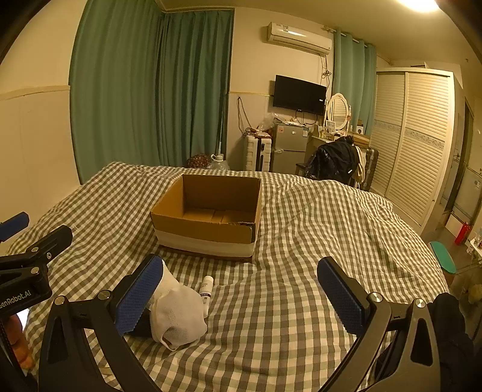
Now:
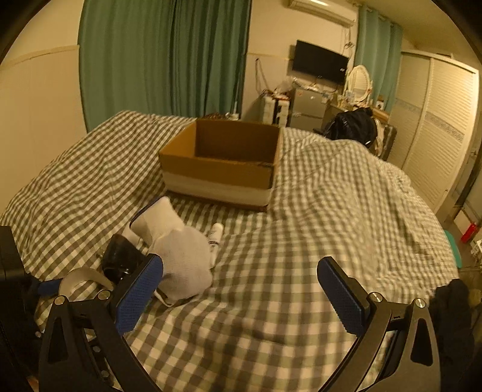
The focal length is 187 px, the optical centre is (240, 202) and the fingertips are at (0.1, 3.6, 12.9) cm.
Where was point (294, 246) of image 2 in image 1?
[275, 295]
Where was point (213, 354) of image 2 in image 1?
[213, 385]
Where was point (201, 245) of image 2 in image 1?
[195, 300]
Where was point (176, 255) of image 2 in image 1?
[175, 311]
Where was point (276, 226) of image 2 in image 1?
[260, 276]
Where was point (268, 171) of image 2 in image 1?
[250, 229]
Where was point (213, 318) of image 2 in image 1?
[210, 359]
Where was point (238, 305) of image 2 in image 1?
[230, 347]
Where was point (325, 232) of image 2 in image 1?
[304, 279]
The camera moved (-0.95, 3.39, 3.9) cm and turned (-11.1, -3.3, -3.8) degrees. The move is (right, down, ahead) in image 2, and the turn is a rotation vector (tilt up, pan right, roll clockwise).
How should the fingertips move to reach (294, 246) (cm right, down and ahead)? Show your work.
In image 1: (275, 295)
Lens distortion: large, but it mostly cancels out here
Corrected for the turn = (275, 295) rotated by (11.1, 3.3, 3.8) degrees = (279, 256)
Parallax in x = 279 − 294 = -15 px
Pixels from centre = 279 − 240 = 39 px
Depth = (focal length × move right − pixels from centre × move ahead) ÷ parallax = (187 × (-0.95) − 39 × 3.9) ÷ (-15) = (-177.65 − 152.1) ÷ (-15) = -329.75 ÷ (-15) = 22.0 cm
Right of the camera ≈ 6.6 cm
Down from the camera ≈ 5.4 cm
Offset = (right, down, depth) − fingertips = (6.6, 5.4, 22.0) − (0.1, 3.6, 12.9) = (6.5, 1.8, 9.1) cm
Between the fingers? no
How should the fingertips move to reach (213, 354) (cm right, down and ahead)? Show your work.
In image 1: (213, 385)
Lens distortion: too large to triangulate
Depth by eye ≈ 11.6 cm
Right of the camera ≈ -2.2 cm
Down from the camera ≈ 12.7 cm
Offset = (right, down, depth) − fingertips = (-2.2, 12.7, 11.6) − (0.1, 3.6, 12.9) = (-2.3, 9.1, -1.3) cm
Between the fingers? no
